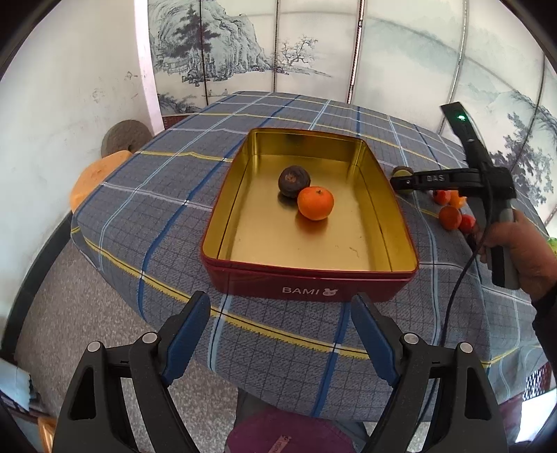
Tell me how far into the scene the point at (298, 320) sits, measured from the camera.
6.7 in

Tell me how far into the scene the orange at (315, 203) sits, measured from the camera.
8.6 in

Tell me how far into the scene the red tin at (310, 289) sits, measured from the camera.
6.3 in

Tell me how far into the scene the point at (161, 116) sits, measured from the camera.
53.6 in

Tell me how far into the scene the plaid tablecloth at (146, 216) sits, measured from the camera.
9.3 in

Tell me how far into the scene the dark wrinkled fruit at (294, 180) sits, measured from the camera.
9.7 in

